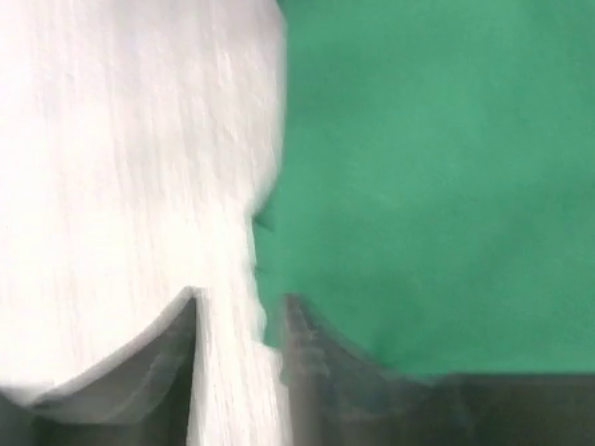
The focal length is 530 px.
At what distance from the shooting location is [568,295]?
20.3cm

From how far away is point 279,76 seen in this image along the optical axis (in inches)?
11.89

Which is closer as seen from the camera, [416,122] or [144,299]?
[416,122]

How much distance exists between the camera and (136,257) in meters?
0.36

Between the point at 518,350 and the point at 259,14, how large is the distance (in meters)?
0.23

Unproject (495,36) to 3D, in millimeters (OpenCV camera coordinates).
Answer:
(86, -81, 237)

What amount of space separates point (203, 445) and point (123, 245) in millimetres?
147

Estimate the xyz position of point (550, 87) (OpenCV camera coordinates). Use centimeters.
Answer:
(10.3, -5.5, 22.3)

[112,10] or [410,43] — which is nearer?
[410,43]

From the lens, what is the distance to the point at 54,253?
404 mm

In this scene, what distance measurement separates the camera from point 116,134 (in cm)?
36.7

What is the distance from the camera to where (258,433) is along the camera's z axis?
1.021 feet

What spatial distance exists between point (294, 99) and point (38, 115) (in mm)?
247

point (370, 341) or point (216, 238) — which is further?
point (216, 238)

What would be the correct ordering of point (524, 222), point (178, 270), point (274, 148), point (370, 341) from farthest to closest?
point (178, 270) > point (274, 148) > point (370, 341) > point (524, 222)

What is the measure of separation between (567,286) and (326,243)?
10.3cm

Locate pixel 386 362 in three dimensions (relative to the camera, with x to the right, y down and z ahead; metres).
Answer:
(0.040, 0.064, 0.241)

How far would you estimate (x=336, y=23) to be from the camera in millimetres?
274

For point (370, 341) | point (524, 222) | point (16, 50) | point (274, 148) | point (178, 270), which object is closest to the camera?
point (524, 222)

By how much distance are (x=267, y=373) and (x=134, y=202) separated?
150 mm

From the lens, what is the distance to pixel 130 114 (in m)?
0.36

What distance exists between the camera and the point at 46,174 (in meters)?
0.41

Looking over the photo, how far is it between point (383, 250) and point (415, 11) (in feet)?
0.37
